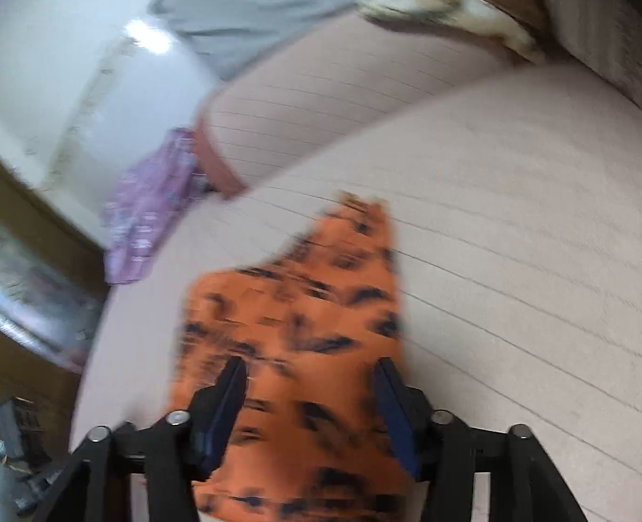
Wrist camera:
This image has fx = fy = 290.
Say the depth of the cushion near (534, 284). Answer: The cushion near (534, 284) sits about 0.149 m away.
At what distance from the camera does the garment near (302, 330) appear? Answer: It's roughly 0.201 m from the lens.
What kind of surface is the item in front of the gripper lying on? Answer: A pale, line-patterned padded surface, like a sofa or bed
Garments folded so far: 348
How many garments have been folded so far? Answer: 348 garments
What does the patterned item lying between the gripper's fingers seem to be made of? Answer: It seems to be made of fabric.
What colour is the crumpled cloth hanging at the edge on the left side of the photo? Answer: The crumpled cloth is purple.
